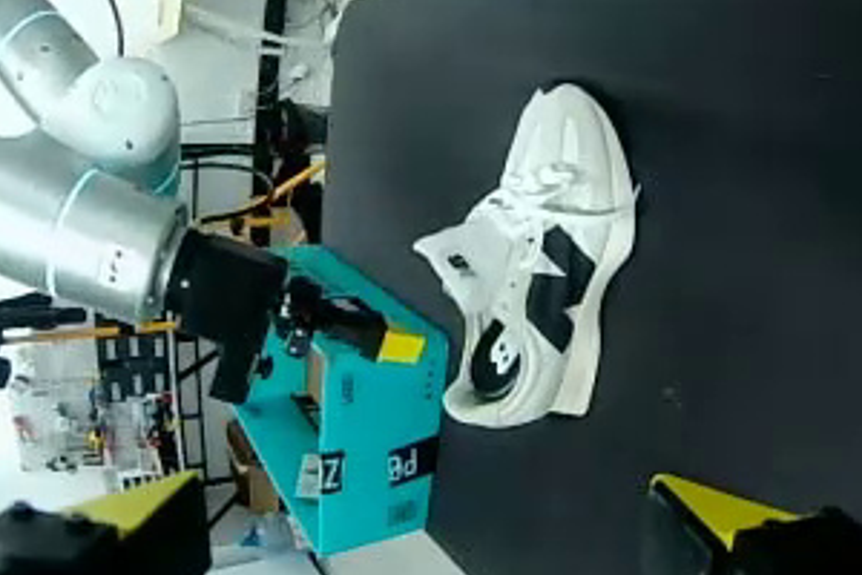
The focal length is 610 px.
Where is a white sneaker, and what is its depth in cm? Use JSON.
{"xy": [530, 260], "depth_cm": 46.1}
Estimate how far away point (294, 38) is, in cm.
313.0
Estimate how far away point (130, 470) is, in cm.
336.3
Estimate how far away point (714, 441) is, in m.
0.402
